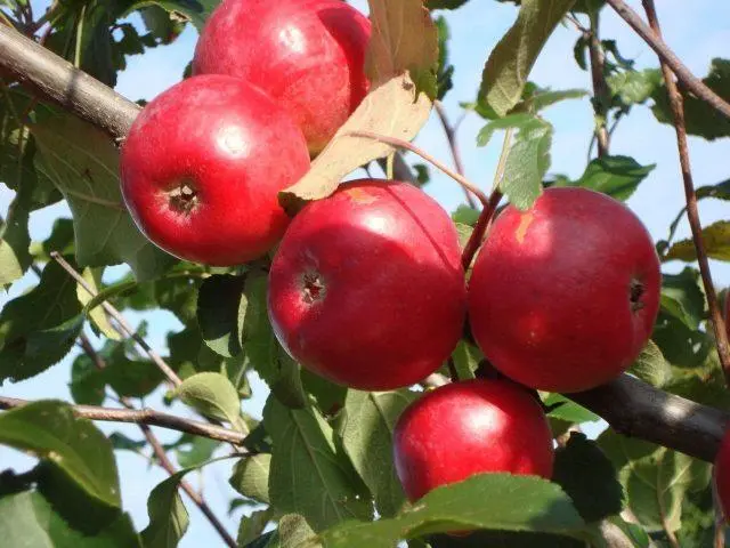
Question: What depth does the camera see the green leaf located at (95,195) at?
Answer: approximately 21 inches

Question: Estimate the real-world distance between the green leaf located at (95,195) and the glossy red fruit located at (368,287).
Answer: approximately 6 inches

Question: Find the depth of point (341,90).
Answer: approximately 18 inches

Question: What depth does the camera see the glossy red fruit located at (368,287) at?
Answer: approximately 16 inches

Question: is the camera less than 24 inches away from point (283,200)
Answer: yes

